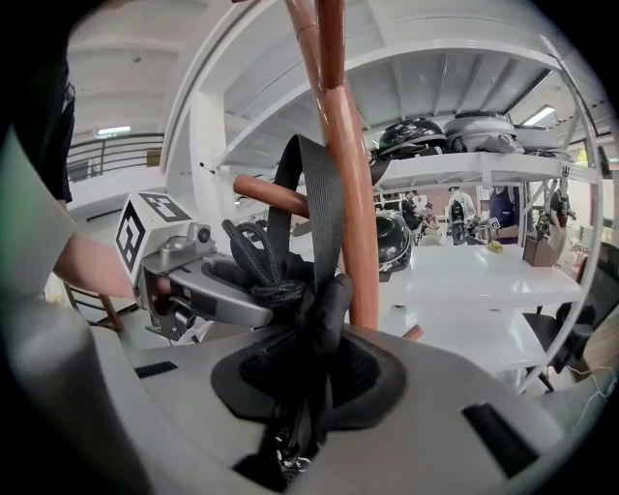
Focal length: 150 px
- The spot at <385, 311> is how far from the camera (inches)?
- The z-distance from the camera to the spot at <385, 311> is 16.6 inches.
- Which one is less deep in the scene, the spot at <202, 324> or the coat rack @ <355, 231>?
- Of the coat rack @ <355, 231> and the spot at <202, 324>, the one nearer the lens is the coat rack @ <355, 231>.
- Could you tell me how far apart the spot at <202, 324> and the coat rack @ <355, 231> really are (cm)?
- The straight-line distance between the spot at <202, 324> and the coat rack @ <355, 231> is 150.5 centimeters.
